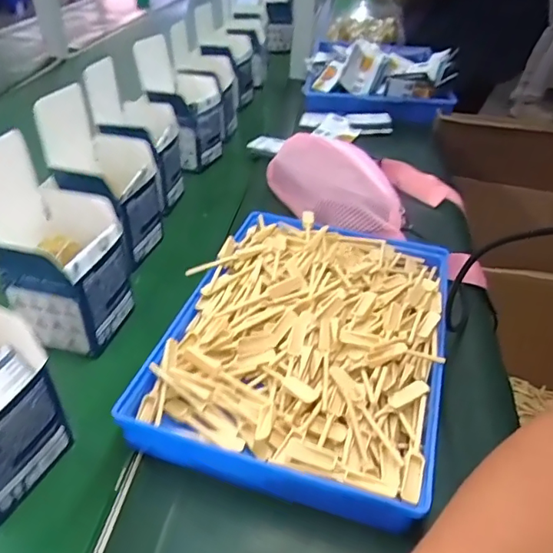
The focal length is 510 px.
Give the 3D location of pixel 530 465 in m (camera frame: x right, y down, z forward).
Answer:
(0.161, 0.120, 0.325)

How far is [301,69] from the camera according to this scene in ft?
3.639

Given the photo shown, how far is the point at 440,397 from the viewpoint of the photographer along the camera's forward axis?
1.332 feet

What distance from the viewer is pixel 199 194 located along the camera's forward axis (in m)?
0.809

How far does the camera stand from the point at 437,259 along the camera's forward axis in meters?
0.567

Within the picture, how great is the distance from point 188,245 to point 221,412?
45.7cm

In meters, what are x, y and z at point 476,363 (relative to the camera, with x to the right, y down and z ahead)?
(0.181, 0.079, 0.463)

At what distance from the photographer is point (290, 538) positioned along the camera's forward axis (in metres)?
0.350

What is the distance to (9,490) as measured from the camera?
1.166 feet

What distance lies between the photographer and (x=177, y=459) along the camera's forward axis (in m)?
0.386

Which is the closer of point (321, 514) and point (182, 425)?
point (321, 514)

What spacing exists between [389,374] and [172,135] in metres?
0.447

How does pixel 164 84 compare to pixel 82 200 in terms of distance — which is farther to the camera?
pixel 164 84

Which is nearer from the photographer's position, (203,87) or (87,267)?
(87,267)

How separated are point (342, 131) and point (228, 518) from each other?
716 mm

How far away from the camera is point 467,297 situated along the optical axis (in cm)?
55.3

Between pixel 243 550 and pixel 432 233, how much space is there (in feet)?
1.790

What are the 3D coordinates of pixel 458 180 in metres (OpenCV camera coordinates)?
(0.377, -0.198, 1.058)

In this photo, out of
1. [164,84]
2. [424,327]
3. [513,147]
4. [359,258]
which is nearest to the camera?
[424,327]

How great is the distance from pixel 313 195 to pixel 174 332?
26.1 centimetres

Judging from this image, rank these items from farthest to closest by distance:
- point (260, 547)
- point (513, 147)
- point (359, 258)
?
1. point (513, 147)
2. point (359, 258)
3. point (260, 547)

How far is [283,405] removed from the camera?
41.4cm

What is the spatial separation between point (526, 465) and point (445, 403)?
3.78 inches
